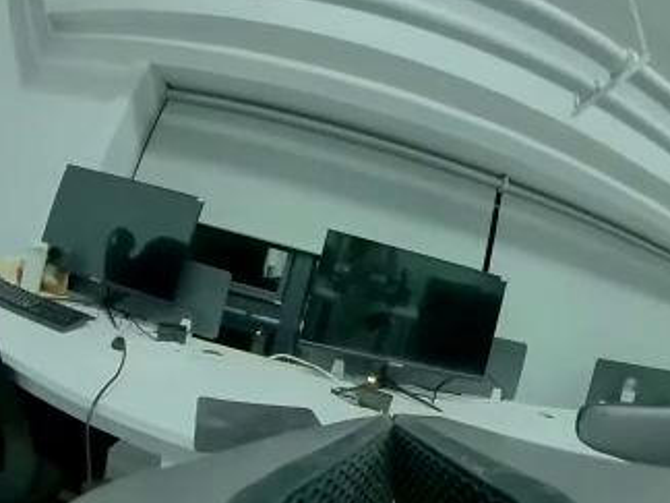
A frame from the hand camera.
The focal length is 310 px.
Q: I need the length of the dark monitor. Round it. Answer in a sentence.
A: My estimate is 61 cm.
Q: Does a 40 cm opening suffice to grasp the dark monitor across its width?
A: Yep.
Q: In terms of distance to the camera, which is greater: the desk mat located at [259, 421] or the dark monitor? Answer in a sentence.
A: The dark monitor, it's more distant.
